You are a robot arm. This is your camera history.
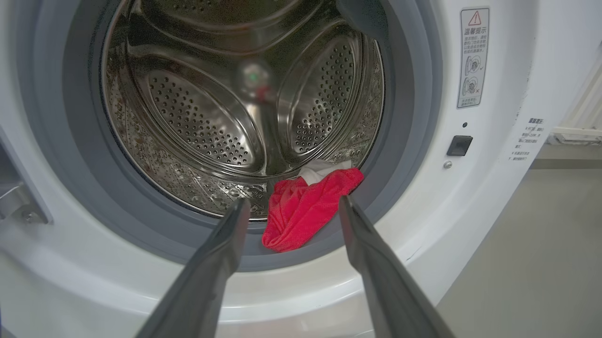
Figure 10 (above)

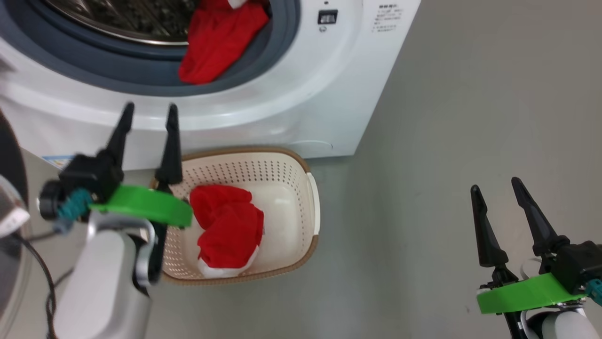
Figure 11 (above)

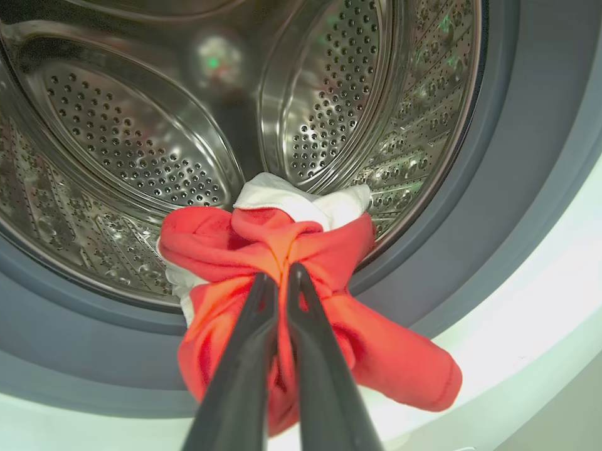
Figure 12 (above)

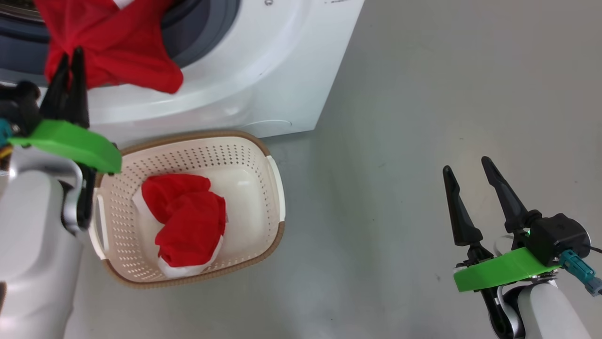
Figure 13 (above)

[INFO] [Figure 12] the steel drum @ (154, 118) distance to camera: 42.4 cm
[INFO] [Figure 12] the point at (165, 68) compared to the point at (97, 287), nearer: the point at (97, 287)
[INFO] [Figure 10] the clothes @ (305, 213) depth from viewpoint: 28.9 cm
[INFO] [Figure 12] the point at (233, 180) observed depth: 49.5 cm
